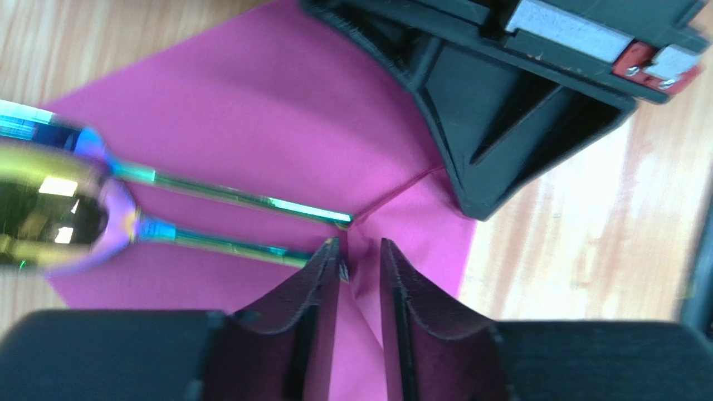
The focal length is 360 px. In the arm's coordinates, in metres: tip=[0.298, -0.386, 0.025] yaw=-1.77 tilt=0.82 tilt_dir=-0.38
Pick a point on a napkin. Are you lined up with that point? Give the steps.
Napkin: pixel (252, 117)
Spot straight below the gripper: (354, 244)
Gap right in the image ~ -0.043 m
Gap up in the image ~ 0.053 m
Image right, in the arm's axes = (cos(yaw), sin(yaw)) = (cos(-1.77), sin(-1.77)) = (-0.198, -0.980)
Image up, in the arm's axes = (-sin(yaw), cos(yaw)) = (0.980, -0.198)
Move = gap right * image right + gap up * image up = -0.043 * (-0.198, -0.980) + 0.053 * (0.980, -0.198) = (0.060, 0.032) m
Goal = tip + move = (0.298, -0.386) + (0.060, 0.032) = (0.358, -0.354) m
Length of the move = sqrt(0.060**2 + 0.032**2) = 0.068 m
Lined up (within 0.02 m)? 0.068 >= 0.02, so no
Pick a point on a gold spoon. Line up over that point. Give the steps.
Gold spoon: pixel (52, 210)
Spot straight below the gripper: (354, 244)
Gap right in the image ~ -0.104 m
Gap up in the image ~ 0.018 m
Image right, in the arm's axes = (cos(yaw), sin(yaw)) = (cos(-1.77), sin(-1.77)) = (-0.198, -0.980)
Image up, in the arm's axes = (-sin(yaw), cos(yaw)) = (0.980, -0.198)
Move = gap right * image right + gap up * image up = -0.104 * (-0.198, -0.980) + 0.018 * (0.980, -0.198) = (0.038, 0.098) m
Goal = tip + move = (0.298, -0.386) + (0.038, 0.098) = (0.336, -0.288) m
Length of the move = sqrt(0.038**2 + 0.098**2) = 0.105 m
Lined up before the move (within 0.02 m)? 0.105 >= 0.02, so no
